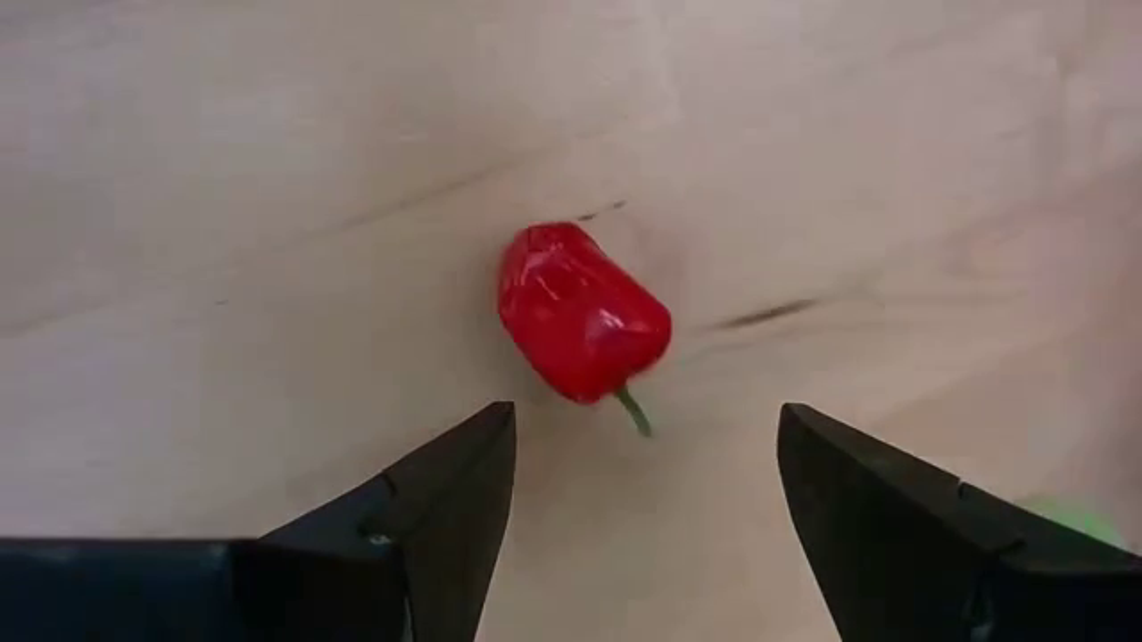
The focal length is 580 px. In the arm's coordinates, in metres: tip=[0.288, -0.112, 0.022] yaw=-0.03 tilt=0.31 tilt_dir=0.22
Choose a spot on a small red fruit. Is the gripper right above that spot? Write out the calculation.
Small red fruit: at (584, 312)
Going straight down, the gripper lands at: (614, 411)
Gap right in the image ≈ -0.007 m
Gap up in the image ≈ 0.021 m
Image right, in the arm's axes = (cos(yaw), sin(yaw)) = (cos(-0.03), sin(-0.03)) = (1.000, -0.030)
Image up, in the arm's axes = (-sin(yaw), cos(yaw)) = (0.030, 1.000)
Move = gap right × image right + gap up × image up = -0.007 × (1.000, -0.030) + 0.021 × (0.030, 1.000) = (-0.006, 0.021) m
Target = tip + move = (0.288, -0.112) + (-0.006, 0.021) = (0.282, -0.091) m
Length of the move = √((-0.006)² + 0.021²) = 0.022 m
Lined up (within 0.02 m)? 0.022 ≥ 0.02, so no
